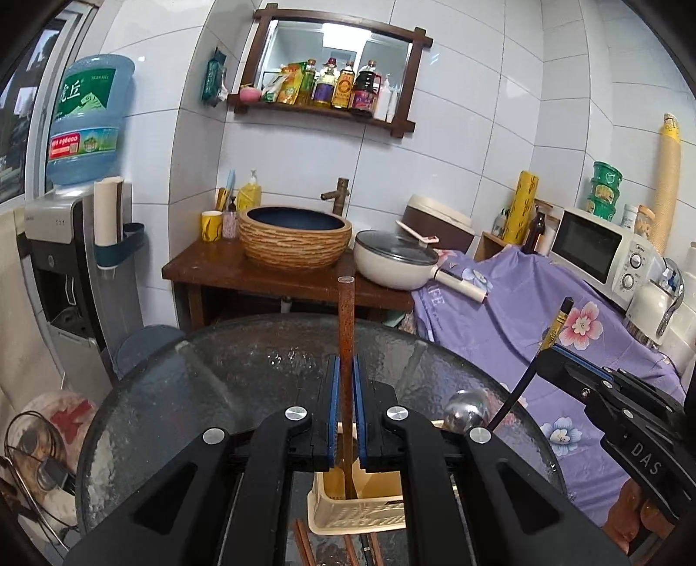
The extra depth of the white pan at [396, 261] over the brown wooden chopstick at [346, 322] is 644mm.
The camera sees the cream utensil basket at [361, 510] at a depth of 153mm.
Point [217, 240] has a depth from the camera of 938mm.
